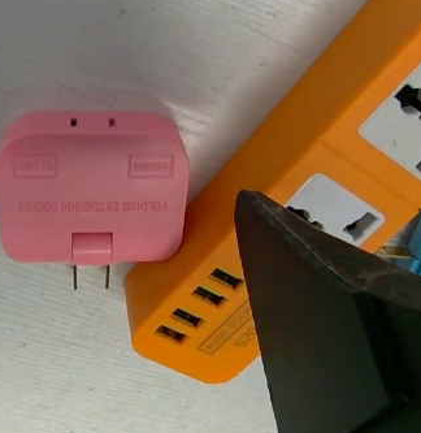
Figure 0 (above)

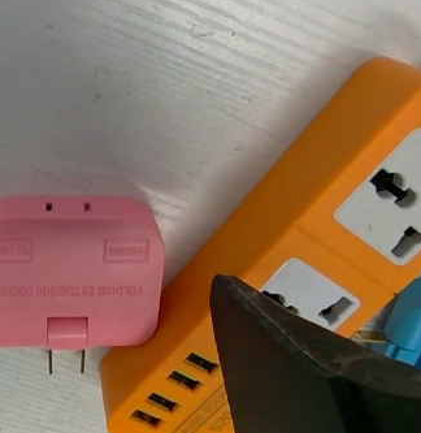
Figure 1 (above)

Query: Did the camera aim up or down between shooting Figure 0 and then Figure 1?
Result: up
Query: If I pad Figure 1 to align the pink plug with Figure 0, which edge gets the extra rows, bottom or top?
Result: bottom
